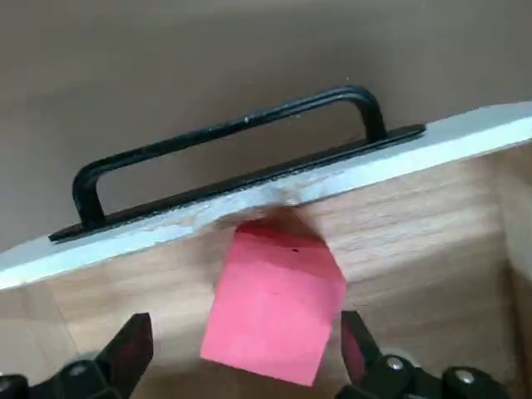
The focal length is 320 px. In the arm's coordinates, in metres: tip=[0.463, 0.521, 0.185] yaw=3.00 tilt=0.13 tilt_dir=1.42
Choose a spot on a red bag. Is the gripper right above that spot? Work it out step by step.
Red bag: at (274, 312)
Going straight down, the gripper lands at: (249, 313)
Gap right in the image ~ 0.012 m
Gap up in the image ~ 0.003 m
Image right, in the arm's axes = (cos(yaw), sin(yaw)) = (cos(3.00), sin(3.00)) = (-0.990, 0.141)
Image up, in the arm's axes = (-sin(yaw), cos(yaw)) = (-0.141, -0.990)
Move = gap right * image right + gap up * image up = 0.012 * (-0.990, 0.141) + 0.003 * (-0.141, -0.990) = (-0.012, -0.001) m
Goal = tip + move = (0.463, 0.521) + (-0.012, -0.001) = (0.451, 0.520) m
Length of the move = sqrt((-0.012)**2 + (-0.001)**2) = 0.012 m
Lined up (within 0.02 m)? 0.012 < 0.02, so yes
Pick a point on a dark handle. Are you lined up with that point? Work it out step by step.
Dark handle: at (223, 130)
Going straight down, the gripper lands at: (249, 313)
Gap right in the image ~ -0.014 m
Gap up in the image ~ 0.086 m
Image right, in the arm's axes = (cos(yaw), sin(yaw)) = (cos(3.00), sin(3.00)) = (-0.990, 0.141)
Image up, in the arm's axes = (-sin(yaw), cos(yaw)) = (-0.141, -0.990)
Move = gap right * image right + gap up * image up = -0.014 * (-0.990, 0.141) + 0.086 * (-0.141, -0.990) = (0.002, -0.087) m
Goal = tip + move = (0.463, 0.521) + (0.002, -0.087) = (0.465, 0.434) m
Length of the move = sqrt(0.002**2 + (-0.087)**2) = 0.087 m
Lined up (within 0.02 m)? 0.087 >= 0.02, so no
